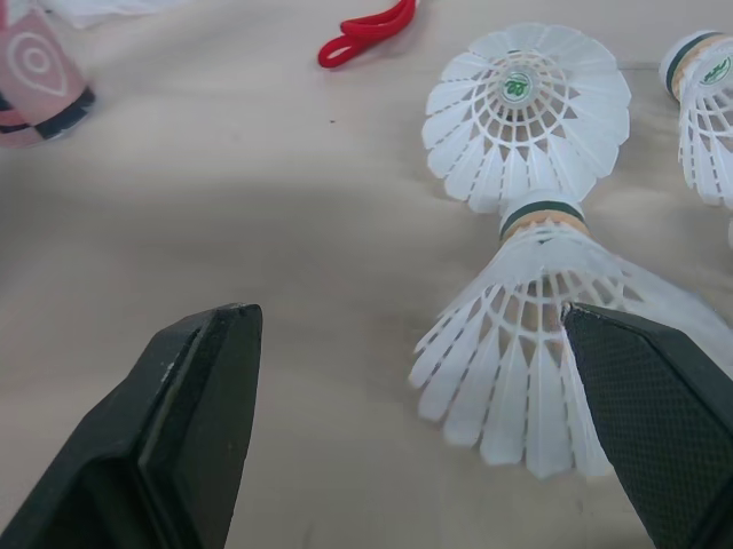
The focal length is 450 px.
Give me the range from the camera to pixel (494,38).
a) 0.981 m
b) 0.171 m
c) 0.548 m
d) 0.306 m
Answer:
b)
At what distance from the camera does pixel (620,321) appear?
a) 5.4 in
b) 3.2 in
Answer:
b)
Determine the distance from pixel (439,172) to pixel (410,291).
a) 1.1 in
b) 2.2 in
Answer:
b)
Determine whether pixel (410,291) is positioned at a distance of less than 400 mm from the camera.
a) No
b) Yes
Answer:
b)
